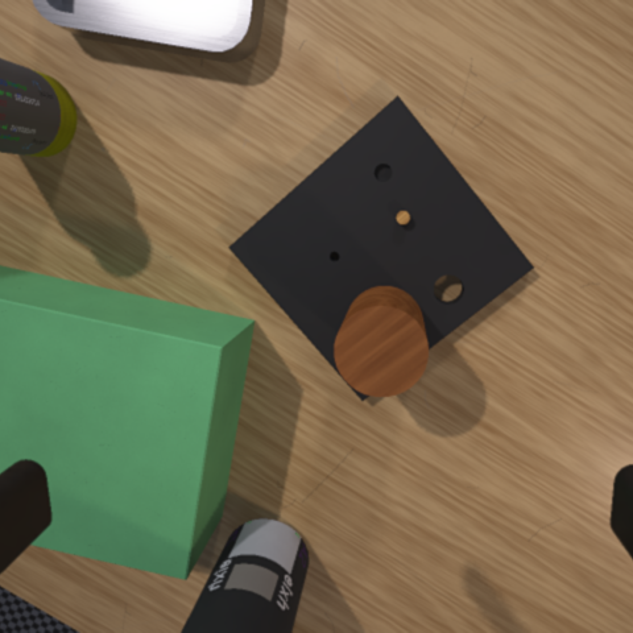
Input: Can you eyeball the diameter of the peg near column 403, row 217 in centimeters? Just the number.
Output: 0.7
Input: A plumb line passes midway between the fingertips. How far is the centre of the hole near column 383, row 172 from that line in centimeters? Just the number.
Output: 7.0
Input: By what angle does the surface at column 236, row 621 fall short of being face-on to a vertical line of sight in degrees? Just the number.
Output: 90
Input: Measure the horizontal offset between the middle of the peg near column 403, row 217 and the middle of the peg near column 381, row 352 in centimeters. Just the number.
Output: 5.8
